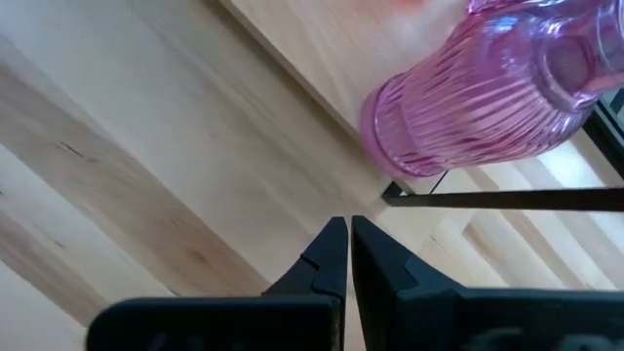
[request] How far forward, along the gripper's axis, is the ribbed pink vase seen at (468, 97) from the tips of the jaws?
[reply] 3.9 centimeters
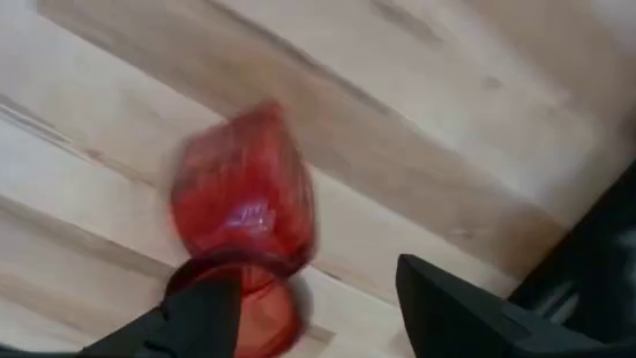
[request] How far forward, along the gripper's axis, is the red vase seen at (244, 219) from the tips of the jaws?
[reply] 1.7 centimeters
